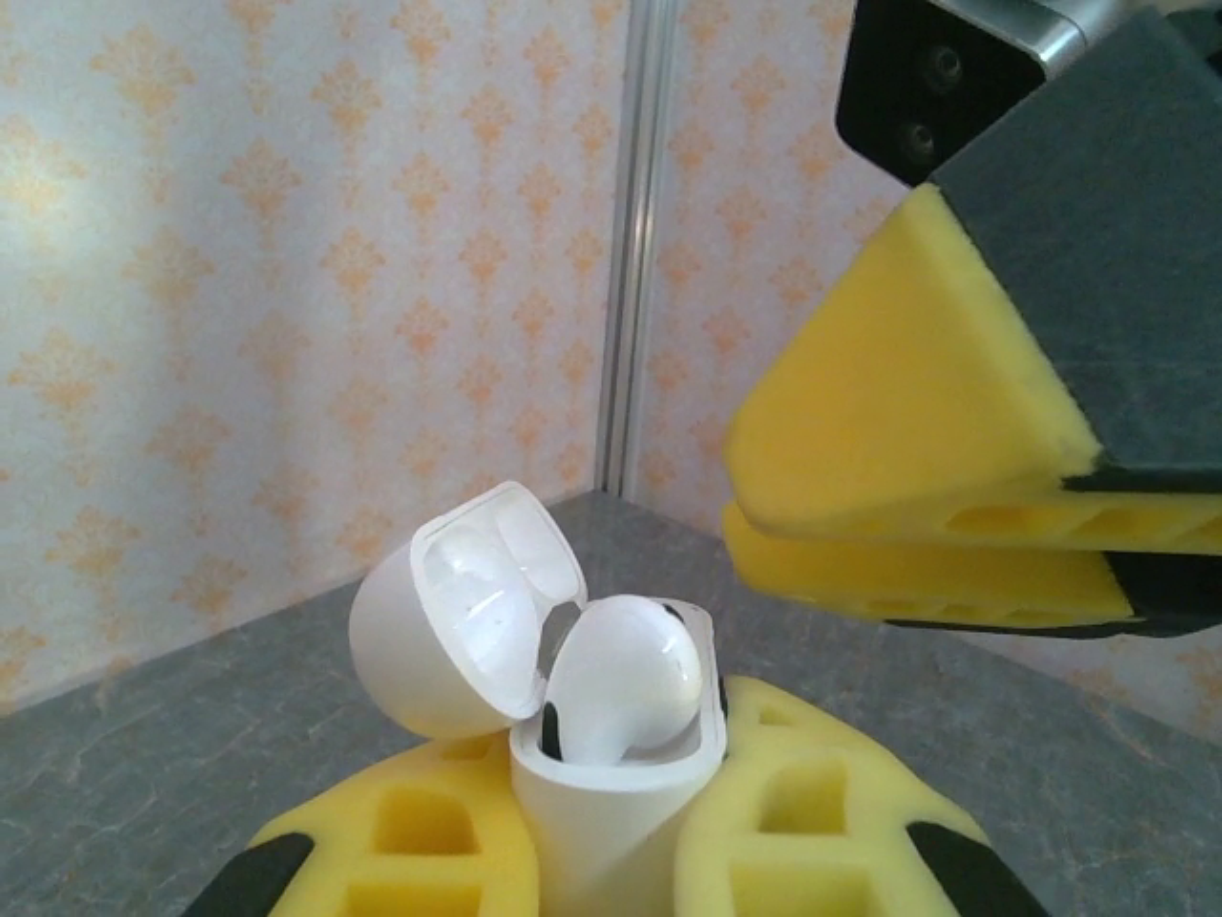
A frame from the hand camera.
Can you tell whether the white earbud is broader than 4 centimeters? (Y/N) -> N
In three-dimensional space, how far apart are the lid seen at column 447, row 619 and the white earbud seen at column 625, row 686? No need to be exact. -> About 2 centimeters apart.
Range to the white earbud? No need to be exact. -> 7 centimeters or so.
